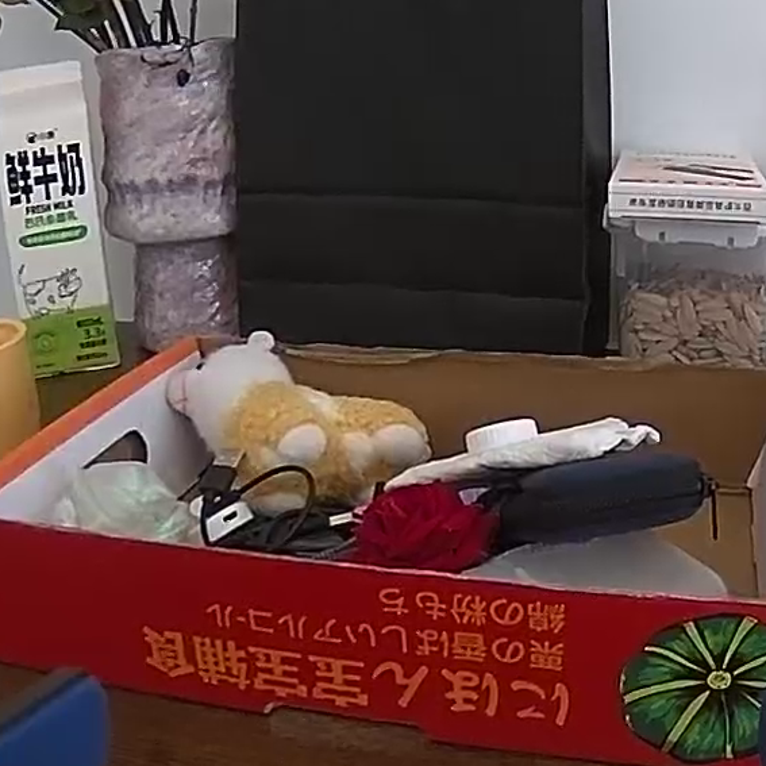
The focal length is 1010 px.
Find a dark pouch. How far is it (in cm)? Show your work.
Position in the image: (634, 489)
Opposite edges: (499, 513), (708, 478)
Apparent span = sqrt((708 - 499)**2 + (513 - 478)**2) = 212 px
Real span ~ 7.8 cm
Distance = focal length * real span / apparent span = 1010 * 7.8 / 212 = 37.2 cm
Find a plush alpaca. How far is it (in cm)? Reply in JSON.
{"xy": [258, 422], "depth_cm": 45.6}
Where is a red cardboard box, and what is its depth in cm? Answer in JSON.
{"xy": [491, 665], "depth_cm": 31.5}
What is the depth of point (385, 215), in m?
0.666
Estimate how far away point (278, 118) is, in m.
0.665
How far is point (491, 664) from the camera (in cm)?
31.5
